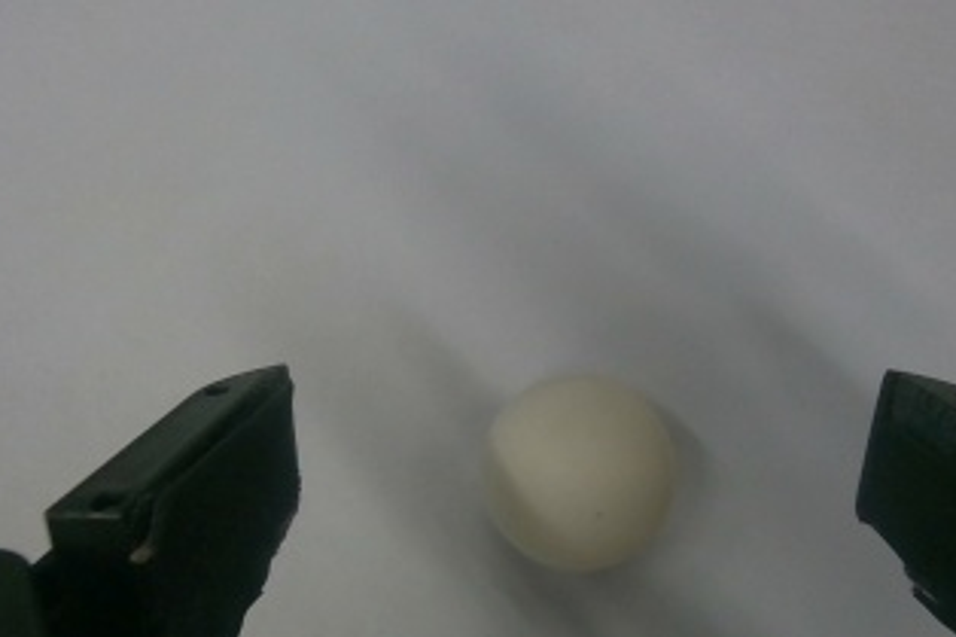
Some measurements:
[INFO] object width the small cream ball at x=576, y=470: 4 cm
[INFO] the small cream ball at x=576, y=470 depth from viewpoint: 12 cm
